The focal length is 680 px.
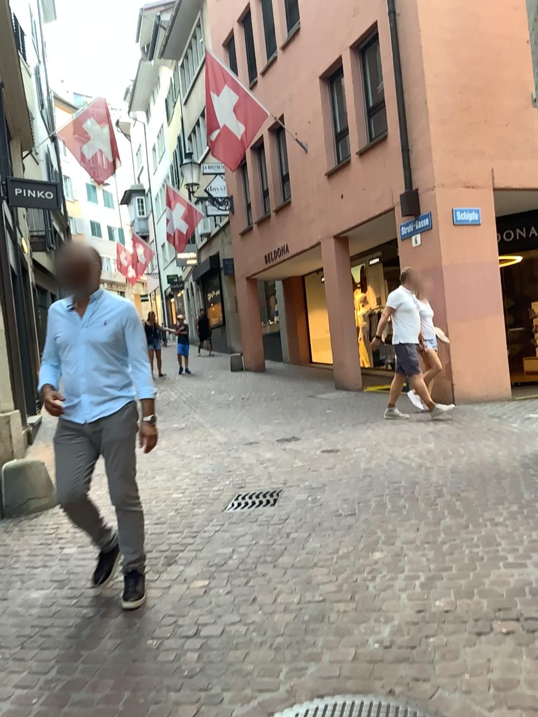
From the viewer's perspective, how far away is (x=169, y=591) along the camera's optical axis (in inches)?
135

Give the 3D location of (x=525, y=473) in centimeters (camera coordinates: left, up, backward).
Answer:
(-180, -81, -478)

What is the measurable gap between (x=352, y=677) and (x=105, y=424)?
1.71 m

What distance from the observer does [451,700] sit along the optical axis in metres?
2.19

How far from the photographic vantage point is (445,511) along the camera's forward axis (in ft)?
13.5

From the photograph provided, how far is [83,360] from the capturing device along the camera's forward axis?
11.2 ft

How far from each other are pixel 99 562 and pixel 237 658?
128cm

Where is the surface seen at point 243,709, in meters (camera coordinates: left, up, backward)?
(0.09, -1.19, -2.29)

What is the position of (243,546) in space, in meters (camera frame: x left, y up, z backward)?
(0.15, -1.09, -3.94)

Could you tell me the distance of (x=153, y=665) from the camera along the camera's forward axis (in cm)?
268

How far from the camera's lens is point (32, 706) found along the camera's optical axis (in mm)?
2491

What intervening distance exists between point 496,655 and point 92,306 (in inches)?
95.2

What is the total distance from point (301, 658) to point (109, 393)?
5.20 ft

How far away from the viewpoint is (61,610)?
331cm

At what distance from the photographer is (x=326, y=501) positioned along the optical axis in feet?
15.3

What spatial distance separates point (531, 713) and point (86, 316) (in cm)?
258

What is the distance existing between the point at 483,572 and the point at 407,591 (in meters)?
0.39

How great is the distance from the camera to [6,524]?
476cm
